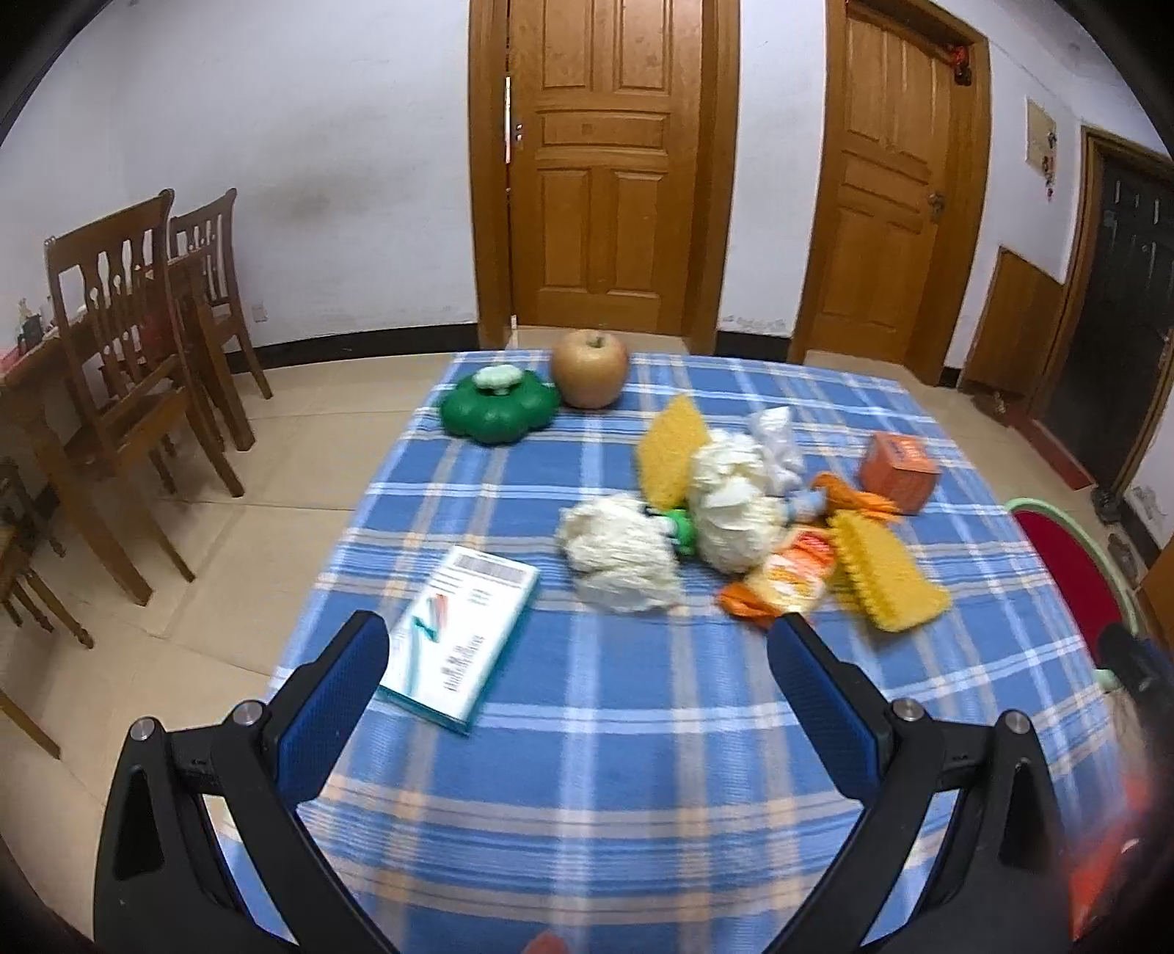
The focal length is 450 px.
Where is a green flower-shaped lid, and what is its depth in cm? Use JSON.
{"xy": [500, 404], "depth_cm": 33.6}
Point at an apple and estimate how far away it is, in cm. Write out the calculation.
Location: (589, 368)
Edges: (589, 329), (589, 410)
Apparent size = 410 - 329 = 81 px
Physical size ≈ 6.9 cm
Depth = focal length * physical size / apparent size = 450 * 6.9 / 81 = 38.3 cm
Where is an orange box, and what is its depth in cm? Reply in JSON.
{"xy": [901, 470], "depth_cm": 25.9}
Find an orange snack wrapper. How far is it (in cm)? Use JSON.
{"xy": [782, 580], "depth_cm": 21.1}
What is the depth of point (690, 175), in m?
1.500
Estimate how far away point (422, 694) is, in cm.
16.5
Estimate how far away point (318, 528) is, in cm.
105.3
